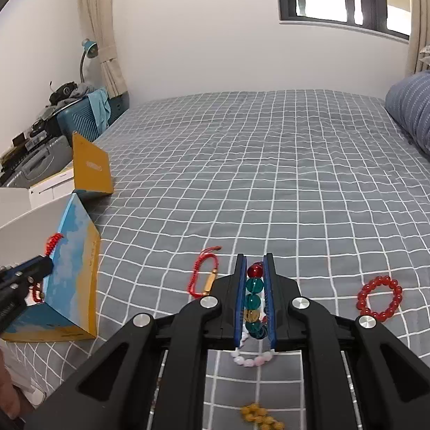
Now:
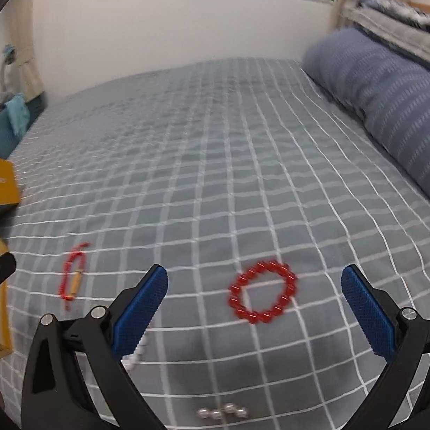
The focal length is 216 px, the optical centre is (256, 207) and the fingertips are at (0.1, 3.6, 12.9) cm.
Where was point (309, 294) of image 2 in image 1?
[409, 303]
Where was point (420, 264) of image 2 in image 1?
out of view
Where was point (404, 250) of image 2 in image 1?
out of view
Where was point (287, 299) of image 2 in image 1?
[397, 305]
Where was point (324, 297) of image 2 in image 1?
[418, 306]
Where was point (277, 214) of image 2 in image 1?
[385, 241]
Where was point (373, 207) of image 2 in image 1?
out of view
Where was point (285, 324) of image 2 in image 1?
[394, 323]
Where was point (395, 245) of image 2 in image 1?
out of view
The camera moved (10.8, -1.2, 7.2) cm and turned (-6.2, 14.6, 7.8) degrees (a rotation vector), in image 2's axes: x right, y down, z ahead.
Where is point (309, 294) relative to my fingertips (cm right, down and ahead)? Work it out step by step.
In image 1: (409, 303)
Lens distortion: too large to triangulate
Depth: about 21.6 cm
Right of the camera: about 5.7 cm
Down from the camera: about 9.4 cm
Offset = (right, down, depth) - fingertips = (5.7, 9.4, 21.6) - (0.1, 3.6, 12.9) = (5.6, 5.8, 8.7) cm
Between the fingers? no
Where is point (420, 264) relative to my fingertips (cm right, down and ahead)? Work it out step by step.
In image 1: out of view, so can't triangulate
Depth: about 22.5 cm
Right of the camera: about 22.2 cm
Down from the camera: about 7.8 cm
Offset = (right, down, depth) - fingertips = (22.2, 7.8, 22.5) - (0.1, 3.6, 12.9) = (22.1, 4.2, 9.6) cm
Between the fingers? no
